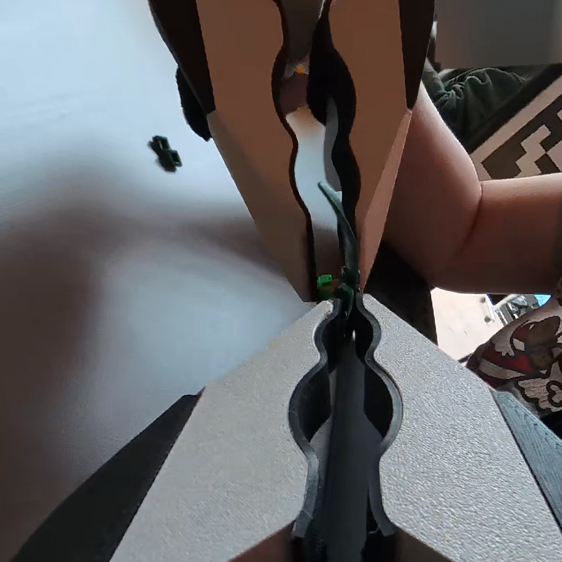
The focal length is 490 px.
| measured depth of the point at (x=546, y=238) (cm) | 37.6 |
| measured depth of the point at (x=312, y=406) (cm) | 9.9 |
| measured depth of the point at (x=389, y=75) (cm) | 16.8 |
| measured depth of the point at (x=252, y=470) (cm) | 7.8 |
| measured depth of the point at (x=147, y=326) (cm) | 19.4 |
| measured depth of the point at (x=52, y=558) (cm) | 6.8 |
